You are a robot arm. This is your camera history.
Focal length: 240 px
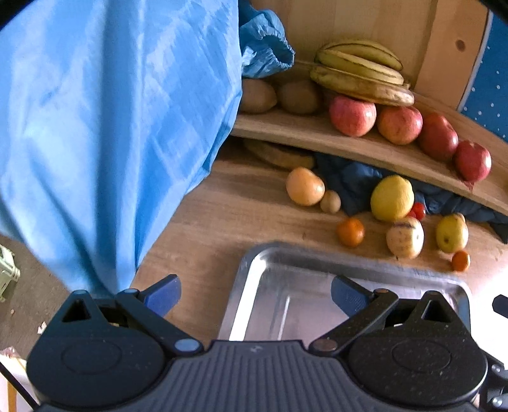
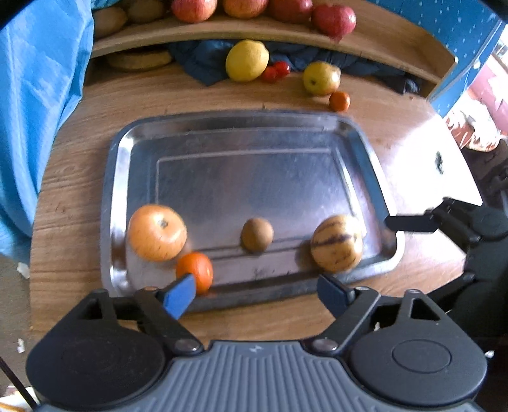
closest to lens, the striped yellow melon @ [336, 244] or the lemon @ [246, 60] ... striped yellow melon
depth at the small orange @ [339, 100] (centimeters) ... 27.7
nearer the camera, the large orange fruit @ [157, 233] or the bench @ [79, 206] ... large orange fruit
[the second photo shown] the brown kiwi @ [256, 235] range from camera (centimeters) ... 19.0
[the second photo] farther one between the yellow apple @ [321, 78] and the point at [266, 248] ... yellow apple @ [321, 78]
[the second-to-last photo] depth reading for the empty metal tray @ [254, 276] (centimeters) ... 22.8
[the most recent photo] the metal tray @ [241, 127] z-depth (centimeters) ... 25.2
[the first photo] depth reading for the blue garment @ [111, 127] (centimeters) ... 16.3
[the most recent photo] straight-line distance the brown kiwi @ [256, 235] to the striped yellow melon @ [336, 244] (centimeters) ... 6.5
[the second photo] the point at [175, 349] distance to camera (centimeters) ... 5.6
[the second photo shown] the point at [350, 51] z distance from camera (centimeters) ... 28.1
